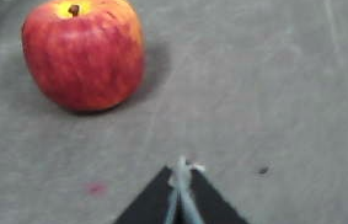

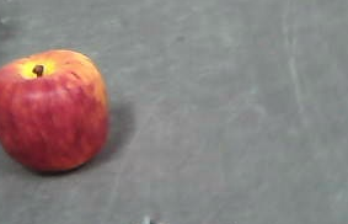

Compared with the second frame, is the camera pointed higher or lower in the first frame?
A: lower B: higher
A
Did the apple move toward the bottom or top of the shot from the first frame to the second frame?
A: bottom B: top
A
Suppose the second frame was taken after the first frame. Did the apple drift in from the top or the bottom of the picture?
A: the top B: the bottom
A
